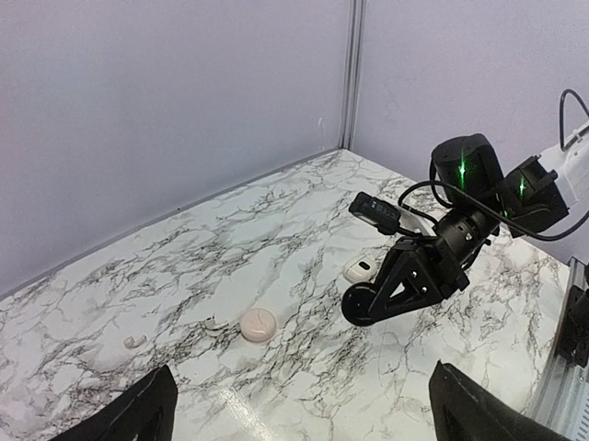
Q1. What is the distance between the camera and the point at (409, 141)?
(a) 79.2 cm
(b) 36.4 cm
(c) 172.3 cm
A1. a

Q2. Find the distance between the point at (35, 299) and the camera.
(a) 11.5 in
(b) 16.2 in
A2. b

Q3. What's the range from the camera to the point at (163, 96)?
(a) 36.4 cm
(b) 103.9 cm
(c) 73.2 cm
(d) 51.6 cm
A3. d

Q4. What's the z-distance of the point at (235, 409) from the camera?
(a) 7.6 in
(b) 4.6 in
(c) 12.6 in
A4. c

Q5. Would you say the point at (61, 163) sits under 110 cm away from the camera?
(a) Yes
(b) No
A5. a

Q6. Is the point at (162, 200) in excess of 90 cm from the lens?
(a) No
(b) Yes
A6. a

